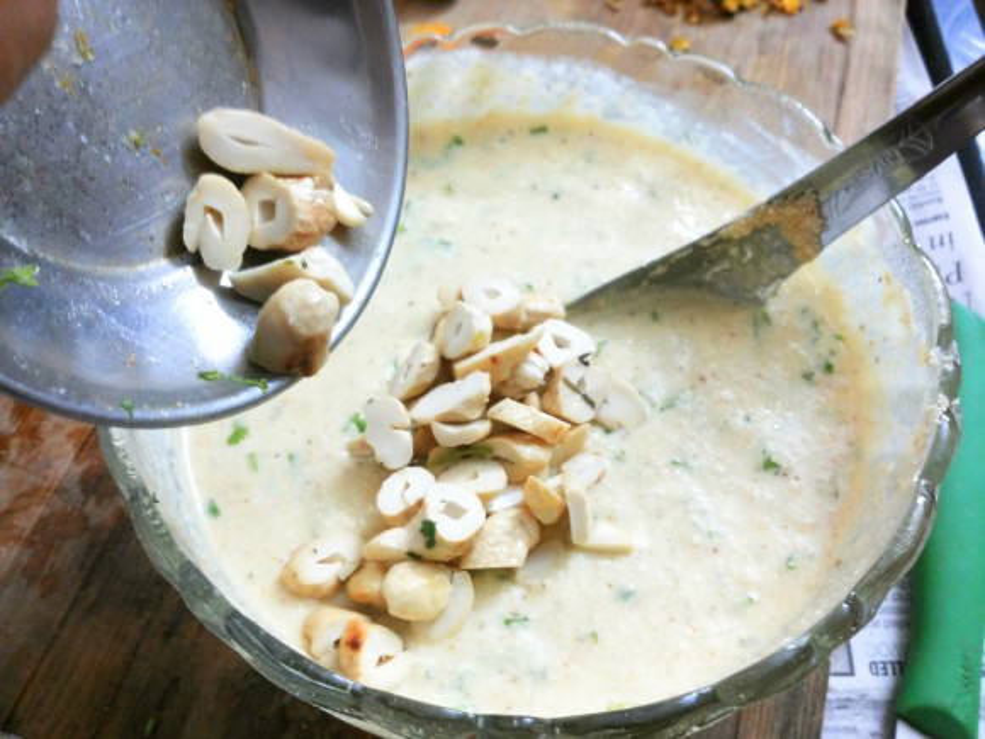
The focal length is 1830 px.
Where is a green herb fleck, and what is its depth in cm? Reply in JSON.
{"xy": [231, 379], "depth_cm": 40.5}
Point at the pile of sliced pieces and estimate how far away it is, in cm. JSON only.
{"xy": [467, 476], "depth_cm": 44.8}
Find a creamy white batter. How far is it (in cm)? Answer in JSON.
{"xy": [666, 476], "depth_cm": 47.2}
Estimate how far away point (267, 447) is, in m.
0.478
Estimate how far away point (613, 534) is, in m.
0.453
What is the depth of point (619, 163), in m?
0.553
